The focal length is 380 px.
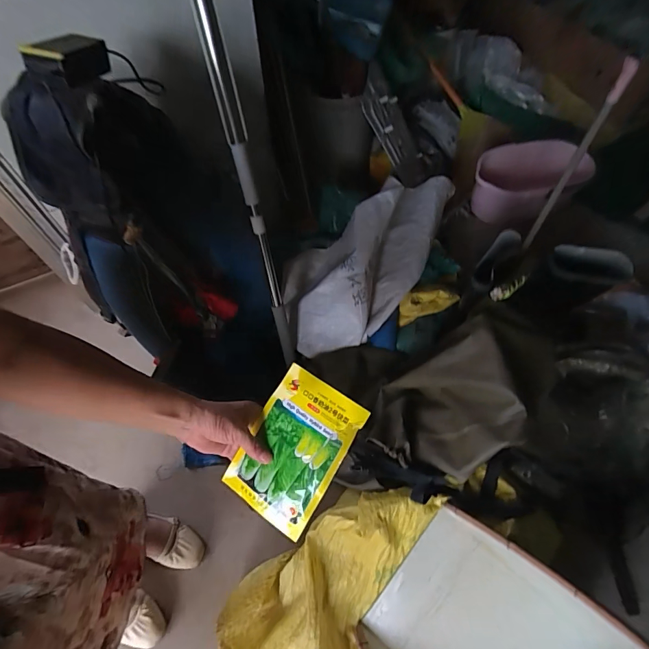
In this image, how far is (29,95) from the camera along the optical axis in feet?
1.782

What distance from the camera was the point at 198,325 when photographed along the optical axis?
0.852 meters

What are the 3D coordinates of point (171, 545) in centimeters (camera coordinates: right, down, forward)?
(-35.1, 50.5, 87.5)

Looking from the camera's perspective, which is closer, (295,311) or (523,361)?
(523,361)

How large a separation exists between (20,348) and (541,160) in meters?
1.495

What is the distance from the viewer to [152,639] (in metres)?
0.798

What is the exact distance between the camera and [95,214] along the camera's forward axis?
66.3 centimetres

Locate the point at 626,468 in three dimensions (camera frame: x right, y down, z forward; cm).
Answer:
(74.7, 35.7, 94.5)

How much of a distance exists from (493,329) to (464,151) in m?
1.042

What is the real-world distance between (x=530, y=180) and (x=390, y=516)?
1216 millimetres

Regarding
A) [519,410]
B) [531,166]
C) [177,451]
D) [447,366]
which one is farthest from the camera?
[531,166]

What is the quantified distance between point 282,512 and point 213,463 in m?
0.590

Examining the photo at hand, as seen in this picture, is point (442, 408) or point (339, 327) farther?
point (339, 327)

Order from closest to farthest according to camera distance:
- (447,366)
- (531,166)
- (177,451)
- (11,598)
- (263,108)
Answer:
1. (11,598)
2. (447,366)
3. (263,108)
4. (177,451)
5. (531,166)

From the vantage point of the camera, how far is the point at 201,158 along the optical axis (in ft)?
2.430

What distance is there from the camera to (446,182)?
3.768ft

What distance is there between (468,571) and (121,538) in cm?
65.5

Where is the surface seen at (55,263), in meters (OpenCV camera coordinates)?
(-0.759, -0.174, 1.081)

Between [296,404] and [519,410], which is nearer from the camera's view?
[296,404]

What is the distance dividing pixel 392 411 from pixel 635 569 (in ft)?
2.207

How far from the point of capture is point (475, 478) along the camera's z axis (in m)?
0.823

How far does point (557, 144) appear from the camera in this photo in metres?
1.260

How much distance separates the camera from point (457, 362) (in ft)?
2.595
